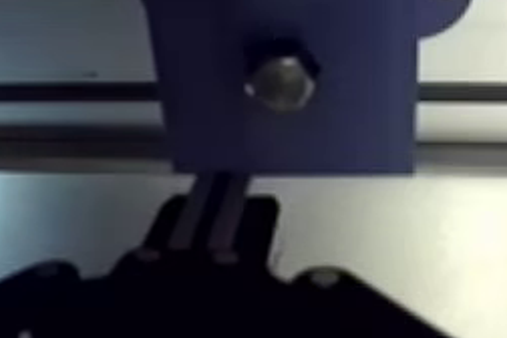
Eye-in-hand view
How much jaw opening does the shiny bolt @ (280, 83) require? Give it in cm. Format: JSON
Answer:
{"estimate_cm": 1.8}
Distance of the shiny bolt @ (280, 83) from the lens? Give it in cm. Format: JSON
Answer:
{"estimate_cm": 20.4}
